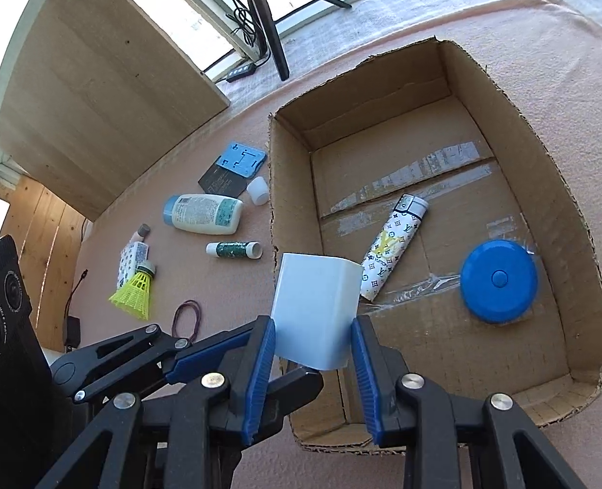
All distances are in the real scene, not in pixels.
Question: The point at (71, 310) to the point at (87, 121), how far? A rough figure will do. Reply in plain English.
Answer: My estimate is 48 centimetres.

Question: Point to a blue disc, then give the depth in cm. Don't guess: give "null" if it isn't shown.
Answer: (499, 282), 14 centimetres

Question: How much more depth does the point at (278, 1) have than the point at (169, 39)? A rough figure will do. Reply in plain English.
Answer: Just about 7 centimetres.

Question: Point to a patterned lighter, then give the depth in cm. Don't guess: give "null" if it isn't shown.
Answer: (393, 250), 20 centimetres

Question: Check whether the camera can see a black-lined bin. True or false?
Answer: False

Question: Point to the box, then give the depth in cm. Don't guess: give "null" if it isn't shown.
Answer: (547, 172), 12 centimetres

